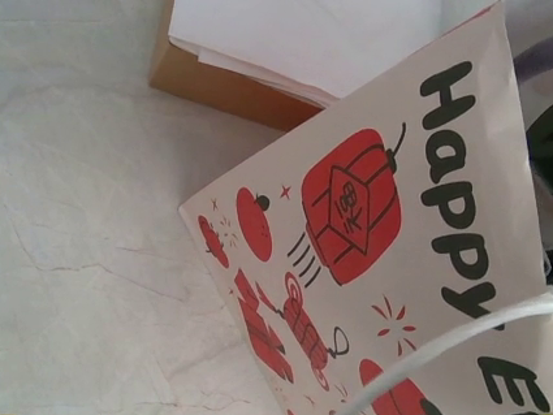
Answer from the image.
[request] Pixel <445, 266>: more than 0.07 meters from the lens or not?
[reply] Yes
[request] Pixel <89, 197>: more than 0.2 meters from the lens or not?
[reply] Yes
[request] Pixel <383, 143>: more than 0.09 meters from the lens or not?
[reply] Yes
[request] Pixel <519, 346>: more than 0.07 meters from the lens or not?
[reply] Yes
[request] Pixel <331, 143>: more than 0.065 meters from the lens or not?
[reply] Yes
